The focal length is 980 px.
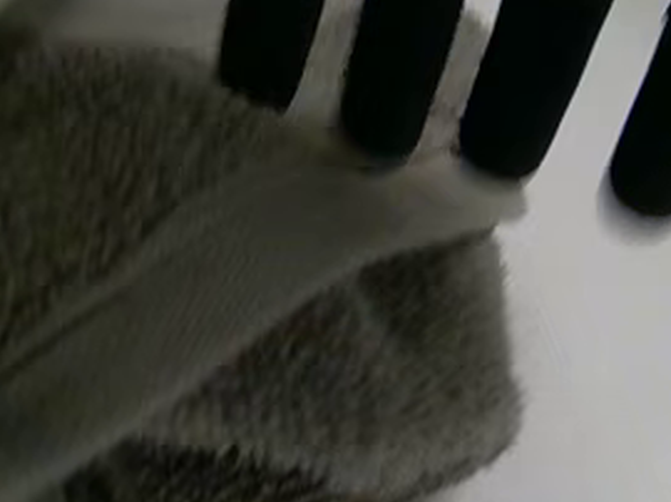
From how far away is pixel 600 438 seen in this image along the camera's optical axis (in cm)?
25.3

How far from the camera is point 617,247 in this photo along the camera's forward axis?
1.099 ft

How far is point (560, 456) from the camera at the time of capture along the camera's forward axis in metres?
0.239

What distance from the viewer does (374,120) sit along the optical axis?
0.463 feet

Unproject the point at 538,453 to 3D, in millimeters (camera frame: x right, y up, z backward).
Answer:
(49, -49, -235)

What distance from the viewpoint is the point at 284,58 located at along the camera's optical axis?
0.139m

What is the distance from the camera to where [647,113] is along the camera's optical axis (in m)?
0.128

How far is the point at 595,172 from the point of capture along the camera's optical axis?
36.9cm

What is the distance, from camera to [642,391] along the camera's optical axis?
0.278 meters

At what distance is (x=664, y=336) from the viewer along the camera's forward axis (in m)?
0.307
